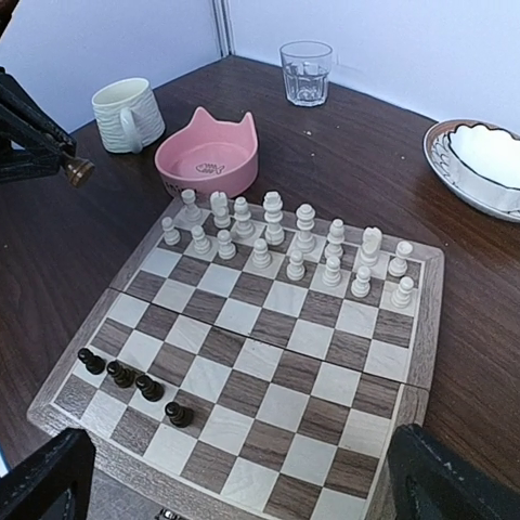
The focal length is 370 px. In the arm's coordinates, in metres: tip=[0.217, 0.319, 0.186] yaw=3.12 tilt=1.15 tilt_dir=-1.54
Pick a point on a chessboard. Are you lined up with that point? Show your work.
Chessboard: at (299, 376)
Going straight down, the gripper lands at: (271, 495)
Error right in the picture ≈ 0.024 m
Error up in the picture ≈ 0.086 m
Picture right, in the arm's axes = (cos(yaw), sin(yaw)) = (cos(3.12), sin(3.12)) = (-1.000, 0.022)
Picture up, in the arm's axes = (-sin(yaw), cos(yaw)) = (-0.022, -1.000)
Move = error right * picture right + error up * picture up = 0.024 * (-1.000, 0.022) + 0.086 * (-0.022, -1.000) = (-0.026, -0.085) m
Target = tip + move = (0.217, 0.319) + (-0.026, -0.085) = (0.191, 0.234) m
Distance to move = sqrt((-0.026)^2 + (-0.085)^2) = 0.089 m
Lined up (within 0.02 m)? 0.089 >= 0.02, so no
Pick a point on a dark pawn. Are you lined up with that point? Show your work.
Dark pawn: at (181, 416)
Going straight down, the gripper lands at: (271, 495)
Error right in the picture ≈ -0.058 m
Error up in the picture ≈ 0.055 m
Picture right, in the arm's axes = (cos(yaw), sin(yaw)) = (cos(3.12), sin(3.12)) = (-1.000, 0.022)
Picture up, in the arm's axes = (-sin(yaw), cos(yaw)) = (-0.022, -1.000)
Move = error right * picture right + error up * picture up = -0.058 * (-1.000, 0.022) + 0.055 * (-0.022, -1.000) = (0.057, -0.056) m
Target = tip + move = (0.217, 0.319) + (0.057, -0.056) = (0.274, 0.263) m
Distance to move = sqrt(0.057^2 + (-0.056)^2) = 0.080 m
Lined up (within 0.02 m)? 0.080 >= 0.02, so no
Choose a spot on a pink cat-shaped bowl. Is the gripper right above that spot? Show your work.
Pink cat-shaped bowl: at (207, 157)
Going straight down, the gripper lands at: (271, 495)
Error right in the picture ≈ -0.059 m
Error up in the picture ≈ 0.392 m
Picture right, in the arm's axes = (cos(yaw), sin(yaw)) = (cos(3.12), sin(3.12)) = (-1.000, 0.022)
Picture up, in the arm's axes = (-sin(yaw), cos(yaw)) = (-0.022, -1.000)
Move = error right * picture right + error up * picture up = -0.059 * (-1.000, 0.022) + 0.392 * (-0.022, -1.000) = (0.050, -0.393) m
Target = tip + move = (0.217, 0.319) + (0.050, -0.393) = (0.267, -0.074) m
Distance to move = sqrt(0.050^2 + (-0.393)^2) = 0.396 m
Lined up (within 0.02 m)? 0.396 >= 0.02, so no
